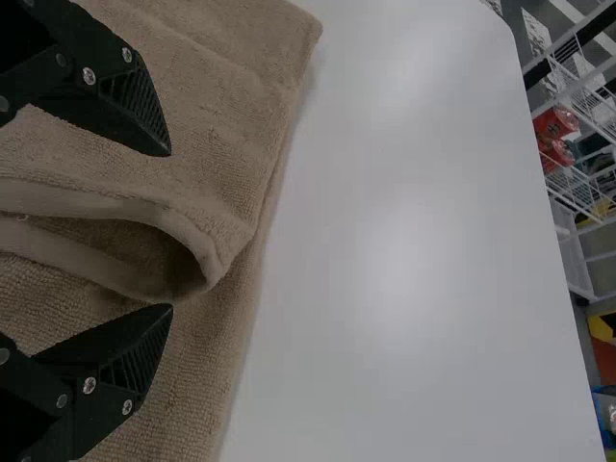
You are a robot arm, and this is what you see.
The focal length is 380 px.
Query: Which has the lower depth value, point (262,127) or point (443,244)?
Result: point (262,127)
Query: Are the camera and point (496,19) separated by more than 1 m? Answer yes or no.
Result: no
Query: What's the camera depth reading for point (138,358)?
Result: 0.131 m
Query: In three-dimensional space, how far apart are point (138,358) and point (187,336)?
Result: 0.084 m
